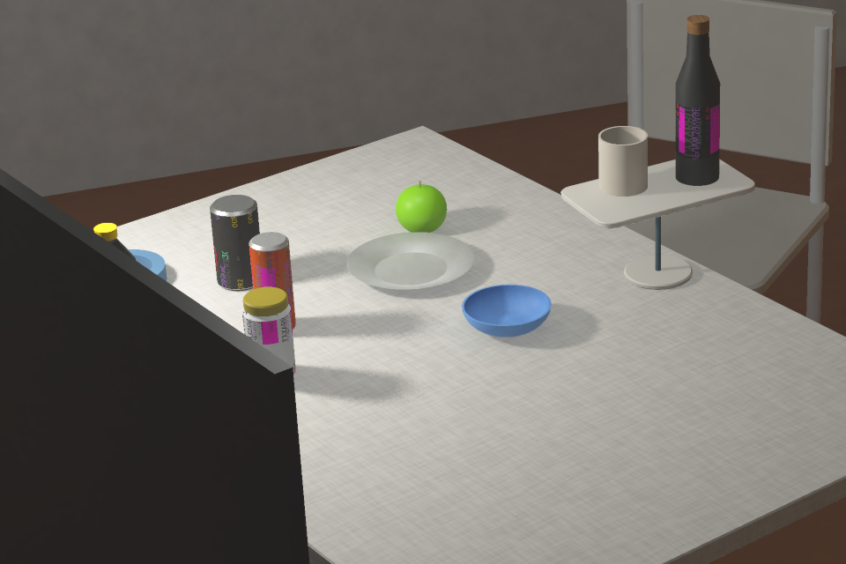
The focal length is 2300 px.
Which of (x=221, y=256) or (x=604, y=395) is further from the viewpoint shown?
(x=221, y=256)

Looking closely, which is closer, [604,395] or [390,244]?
[604,395]

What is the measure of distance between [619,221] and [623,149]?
0.10 metres

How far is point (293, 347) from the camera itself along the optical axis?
2.99 m

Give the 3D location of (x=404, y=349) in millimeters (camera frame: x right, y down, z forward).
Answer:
(-24, 89, 3051)

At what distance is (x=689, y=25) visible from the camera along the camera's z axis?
306.1 cm

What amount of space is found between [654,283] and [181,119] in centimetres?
283.2

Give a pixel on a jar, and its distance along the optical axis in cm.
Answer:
[270,322], 293.6 cm

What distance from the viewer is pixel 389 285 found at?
3188 mm

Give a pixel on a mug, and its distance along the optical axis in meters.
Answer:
[623,160], 3.101 meters

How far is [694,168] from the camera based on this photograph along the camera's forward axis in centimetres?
313.3

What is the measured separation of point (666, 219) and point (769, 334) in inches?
55.67

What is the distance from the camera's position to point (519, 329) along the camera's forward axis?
9.942ft

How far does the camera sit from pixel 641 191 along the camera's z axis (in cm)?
313.1

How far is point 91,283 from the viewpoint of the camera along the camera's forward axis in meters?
2.42

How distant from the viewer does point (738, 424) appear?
9.311 feet

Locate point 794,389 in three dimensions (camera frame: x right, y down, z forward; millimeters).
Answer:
(469, 135, 2908)

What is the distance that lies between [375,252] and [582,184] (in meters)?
0.33

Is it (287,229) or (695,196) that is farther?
(287,229)
